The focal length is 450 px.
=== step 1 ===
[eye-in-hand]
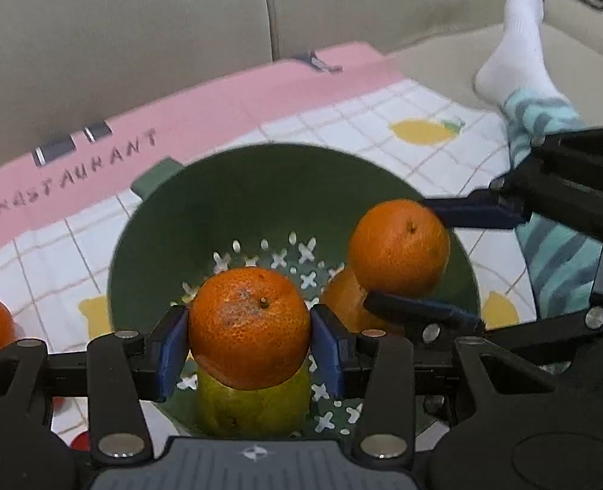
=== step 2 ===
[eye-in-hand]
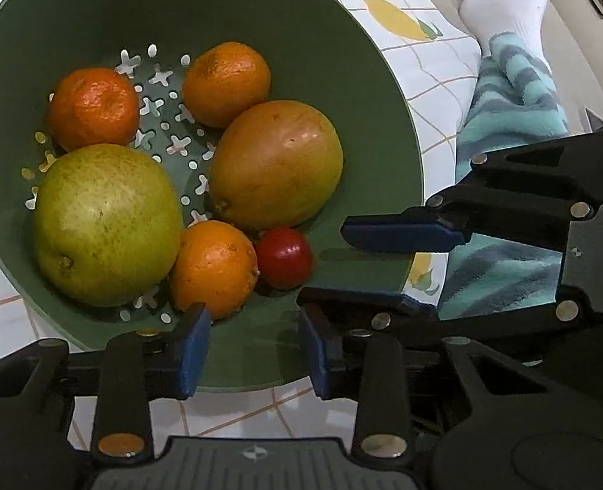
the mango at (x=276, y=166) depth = 198 millimeters
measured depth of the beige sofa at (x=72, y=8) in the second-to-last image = 355 millimeters
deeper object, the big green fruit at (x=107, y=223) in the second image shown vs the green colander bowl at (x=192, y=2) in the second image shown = the green colander bowl
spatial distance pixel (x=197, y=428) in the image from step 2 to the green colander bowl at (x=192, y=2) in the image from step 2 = 213 millimeters
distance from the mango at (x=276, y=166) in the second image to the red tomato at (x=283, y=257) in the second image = 42 millimeters
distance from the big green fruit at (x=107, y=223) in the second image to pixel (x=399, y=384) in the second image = 109 millimeters
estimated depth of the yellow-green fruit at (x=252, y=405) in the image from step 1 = 203 millimeters
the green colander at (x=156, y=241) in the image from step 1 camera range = 250 millimeters
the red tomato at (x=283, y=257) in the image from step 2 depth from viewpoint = 209 millimeters
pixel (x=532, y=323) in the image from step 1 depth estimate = 129 millimeters
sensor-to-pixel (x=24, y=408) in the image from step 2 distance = 64 millimeters
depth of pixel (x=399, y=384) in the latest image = 83 millimeters
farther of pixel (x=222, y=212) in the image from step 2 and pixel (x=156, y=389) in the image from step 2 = pixel (x=222, y=212) in the image from step 2
